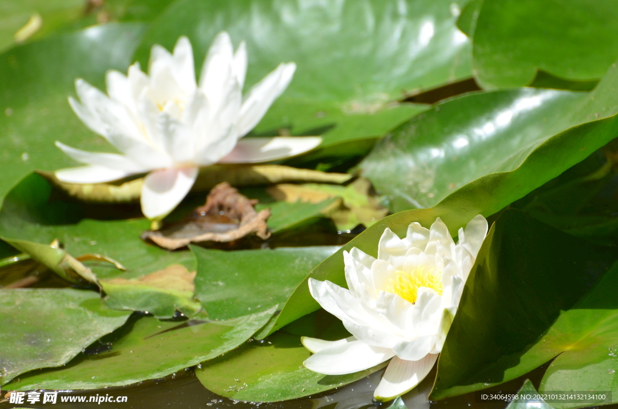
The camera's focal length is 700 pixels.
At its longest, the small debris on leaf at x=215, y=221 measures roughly 62 mm.
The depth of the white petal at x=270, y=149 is 359 mm.
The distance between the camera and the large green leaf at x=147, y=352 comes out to 273 mm.
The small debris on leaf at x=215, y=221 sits 340 mm from the camera.
